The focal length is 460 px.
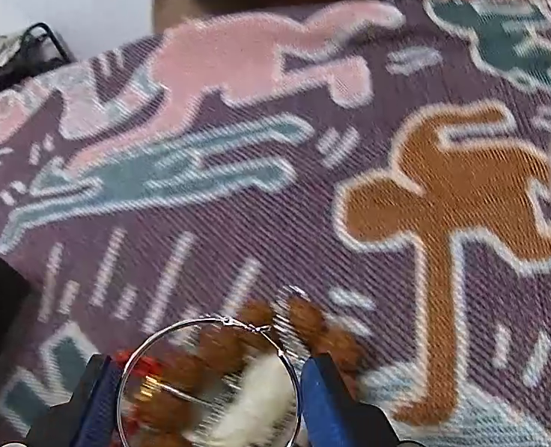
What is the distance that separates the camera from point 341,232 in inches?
9.17

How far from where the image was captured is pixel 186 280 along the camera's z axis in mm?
239

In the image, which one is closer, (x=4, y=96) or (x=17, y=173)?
(x=17, y=173)

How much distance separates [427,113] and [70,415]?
0.843 ft

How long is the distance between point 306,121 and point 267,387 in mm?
185

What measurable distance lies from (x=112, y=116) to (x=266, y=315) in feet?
0.878

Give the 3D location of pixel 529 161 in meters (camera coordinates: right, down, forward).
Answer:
(0.142, -0.036, 0.228)

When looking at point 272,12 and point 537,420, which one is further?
point 272,12

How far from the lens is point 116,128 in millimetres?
357

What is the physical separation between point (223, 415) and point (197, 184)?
15.8 centimetres

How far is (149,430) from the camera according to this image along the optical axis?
16.2cm

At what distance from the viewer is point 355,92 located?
304mm

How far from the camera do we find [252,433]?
0.508ft

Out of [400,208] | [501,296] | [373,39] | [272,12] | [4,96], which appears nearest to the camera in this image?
[501,296]

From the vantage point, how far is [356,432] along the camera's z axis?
86 millimetres

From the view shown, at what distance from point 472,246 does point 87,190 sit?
0.256 meters

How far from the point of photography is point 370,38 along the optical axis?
330 millimetres

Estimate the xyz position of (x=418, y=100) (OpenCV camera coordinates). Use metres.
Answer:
(0.094, -0.079, 0.281)

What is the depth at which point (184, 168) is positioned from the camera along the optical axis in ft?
0.977

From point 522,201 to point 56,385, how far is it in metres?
0.262

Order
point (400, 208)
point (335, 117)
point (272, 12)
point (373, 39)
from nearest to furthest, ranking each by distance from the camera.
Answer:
point (400, 208)
point (335, 117)
point (373, 39)
point (272, 12)

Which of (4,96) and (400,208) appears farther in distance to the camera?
(4,96)

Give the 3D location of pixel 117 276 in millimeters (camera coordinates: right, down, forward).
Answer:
(-90, 30, 254)
